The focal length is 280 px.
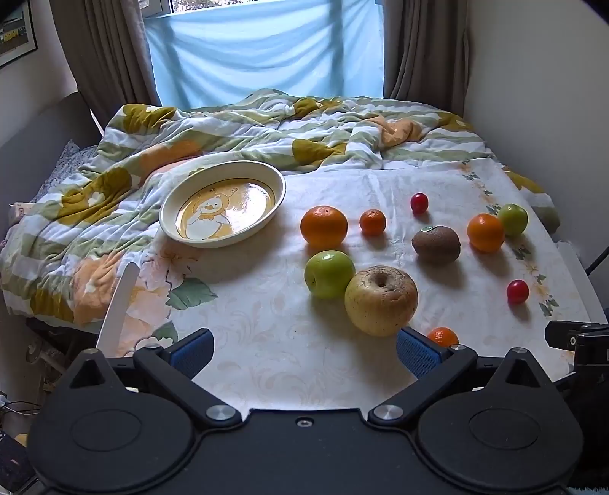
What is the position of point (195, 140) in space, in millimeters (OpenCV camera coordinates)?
(-377, -437, 867)

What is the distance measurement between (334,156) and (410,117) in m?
0.525

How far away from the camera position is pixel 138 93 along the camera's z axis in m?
1.117

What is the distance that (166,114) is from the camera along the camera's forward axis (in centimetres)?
89.6

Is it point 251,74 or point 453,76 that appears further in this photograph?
point 251,74

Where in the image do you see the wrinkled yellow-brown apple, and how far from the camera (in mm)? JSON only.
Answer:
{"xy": [381, 301], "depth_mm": 240}

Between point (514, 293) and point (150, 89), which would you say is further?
point (150, 89)

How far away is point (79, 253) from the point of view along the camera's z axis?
2.147ft

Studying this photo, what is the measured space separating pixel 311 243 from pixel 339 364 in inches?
5.84

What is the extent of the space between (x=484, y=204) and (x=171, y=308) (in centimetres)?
49.9

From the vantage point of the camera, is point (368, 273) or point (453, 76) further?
point (453, 76)

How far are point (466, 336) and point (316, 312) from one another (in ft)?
0.556

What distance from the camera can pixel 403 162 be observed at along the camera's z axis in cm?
83.0

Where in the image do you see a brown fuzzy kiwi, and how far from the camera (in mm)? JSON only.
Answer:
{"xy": [436, 244], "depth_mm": 313}

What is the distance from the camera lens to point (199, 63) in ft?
3.912

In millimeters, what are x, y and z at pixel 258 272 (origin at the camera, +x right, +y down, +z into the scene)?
(-55, 8, 343)

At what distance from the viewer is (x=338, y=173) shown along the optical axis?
1.553 feet

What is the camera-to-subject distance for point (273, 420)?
59 mm

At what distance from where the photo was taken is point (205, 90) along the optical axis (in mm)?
1324

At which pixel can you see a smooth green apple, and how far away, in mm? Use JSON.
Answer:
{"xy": [328, 274], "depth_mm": 283}
